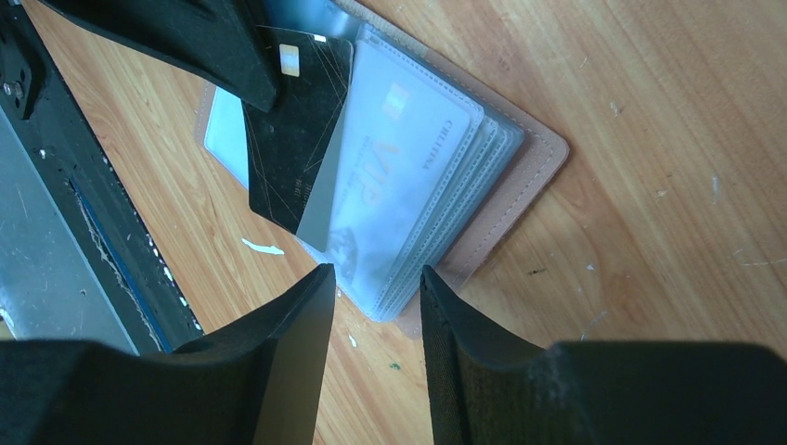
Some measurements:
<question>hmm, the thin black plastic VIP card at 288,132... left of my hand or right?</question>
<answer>left</answer>
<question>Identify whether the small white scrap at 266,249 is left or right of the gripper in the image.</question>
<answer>left</answer>
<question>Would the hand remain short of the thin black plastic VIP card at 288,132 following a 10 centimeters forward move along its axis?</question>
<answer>no</answer>
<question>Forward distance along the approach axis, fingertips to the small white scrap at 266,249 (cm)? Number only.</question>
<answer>4.7</answer>
